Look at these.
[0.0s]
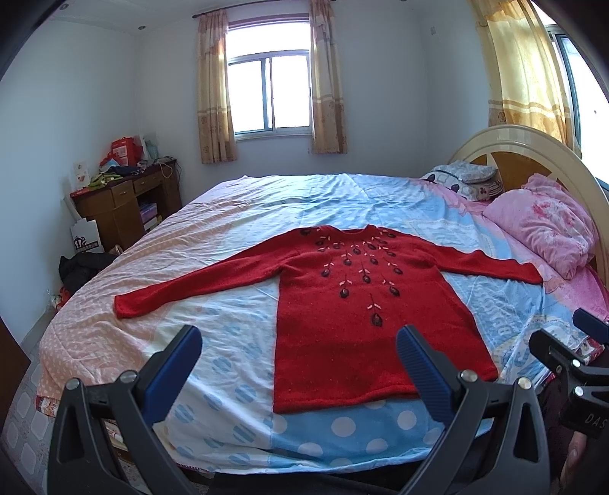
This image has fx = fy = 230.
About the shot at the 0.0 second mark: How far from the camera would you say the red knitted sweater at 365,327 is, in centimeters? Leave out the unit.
34
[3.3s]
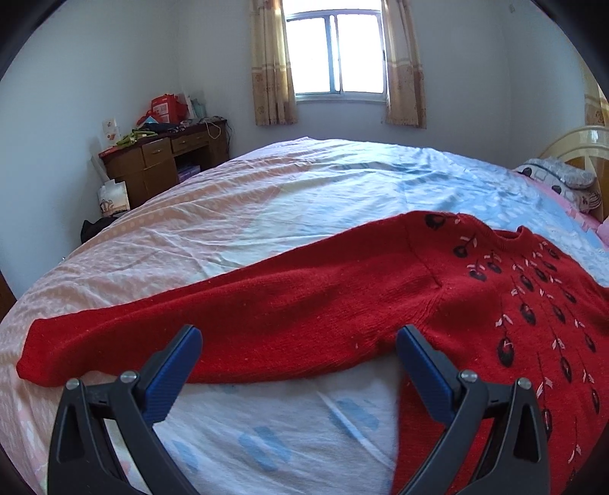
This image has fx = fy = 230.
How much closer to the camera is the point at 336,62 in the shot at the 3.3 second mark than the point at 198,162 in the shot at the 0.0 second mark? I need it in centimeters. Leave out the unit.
73
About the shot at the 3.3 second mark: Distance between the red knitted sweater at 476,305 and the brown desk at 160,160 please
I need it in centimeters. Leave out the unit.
176
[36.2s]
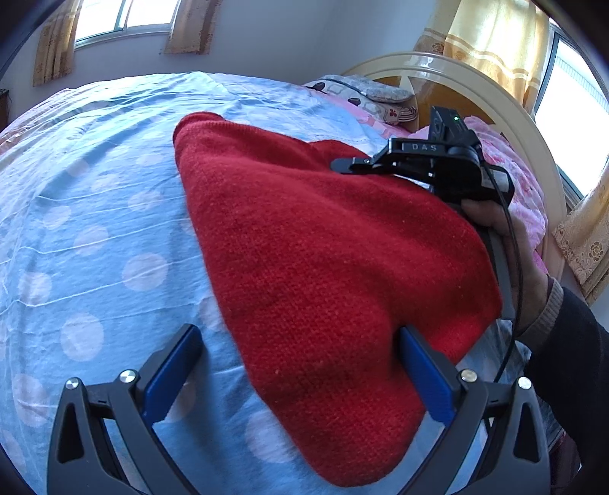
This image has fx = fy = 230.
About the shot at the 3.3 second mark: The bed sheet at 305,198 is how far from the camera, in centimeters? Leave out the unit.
38
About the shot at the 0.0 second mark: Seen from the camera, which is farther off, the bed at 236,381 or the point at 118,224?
point at 118,224
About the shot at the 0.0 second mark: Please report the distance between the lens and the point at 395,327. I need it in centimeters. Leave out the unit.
34
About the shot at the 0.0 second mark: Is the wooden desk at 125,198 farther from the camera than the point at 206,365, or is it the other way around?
wooden desk at 125,198
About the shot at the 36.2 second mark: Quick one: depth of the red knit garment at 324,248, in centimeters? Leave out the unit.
10
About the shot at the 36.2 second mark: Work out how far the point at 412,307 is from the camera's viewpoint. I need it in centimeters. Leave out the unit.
11
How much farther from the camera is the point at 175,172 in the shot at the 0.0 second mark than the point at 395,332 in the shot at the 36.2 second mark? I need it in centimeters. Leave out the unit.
207
